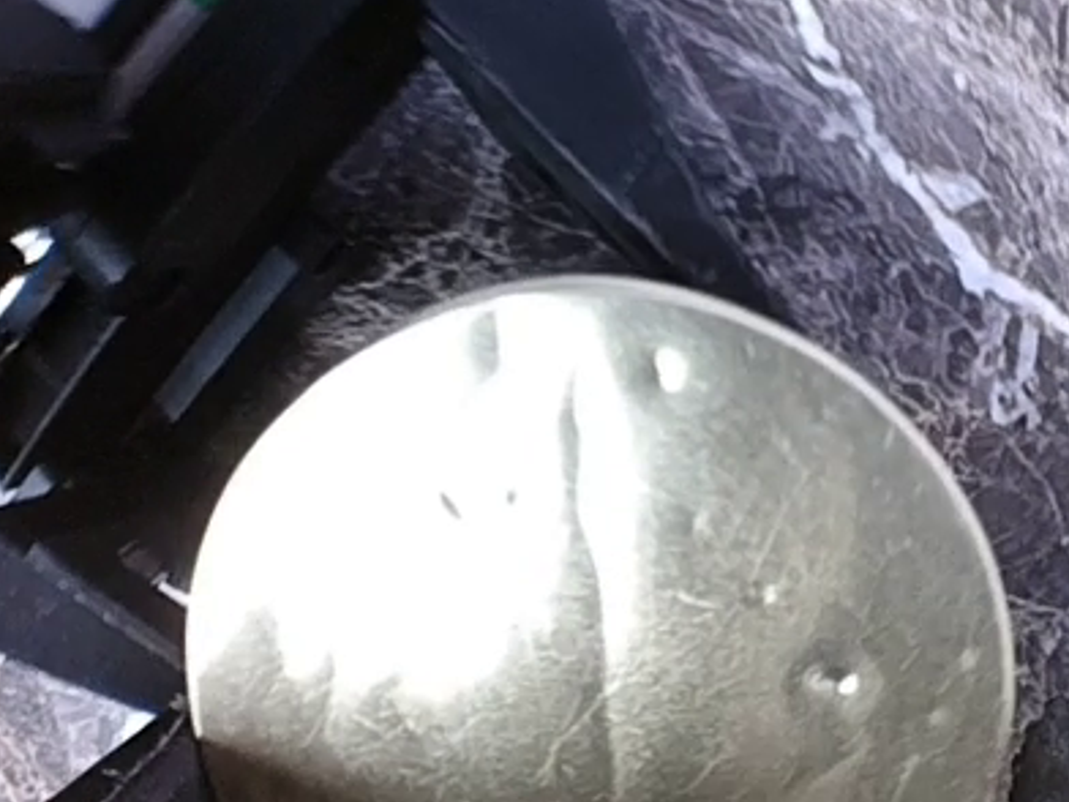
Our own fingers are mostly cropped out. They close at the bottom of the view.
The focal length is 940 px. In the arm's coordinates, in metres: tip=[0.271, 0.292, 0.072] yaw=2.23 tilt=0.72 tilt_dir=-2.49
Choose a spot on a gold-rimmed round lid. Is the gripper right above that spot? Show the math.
Gold-rimmed round lid: pixel (598, 609)
Spot straight below the gripper: (626, 765)
Gap right in the picture ≈ -0.002 m
Gap up in the picture ≈ 0.020 m
Picture right, in the arm's axes = (cos(yaw), sin(yaw)) = (cos(2.23), sin(2.23)) = (-0.612, 0.790)
Picture up, in the arm's axes = (-sin(yaw), cos(yaw)) = (-0.790, -0.612)
Move = gap right × picture right + gap up × picture up = -0.002 × (-0.612, 0.790) + 0.020 × (-0.790, -0.612) = (-0.015, -0.014) m
Target = tip + move = (0.271, 0.292) + (-0.015, -0.014) = (0.256, 0.278) m
Distance to move = √((-0.015)² + (-0.014)²) = 0.021 m
Lined up (within 0.02 m)? 0.021 ≥ 0.02, so no
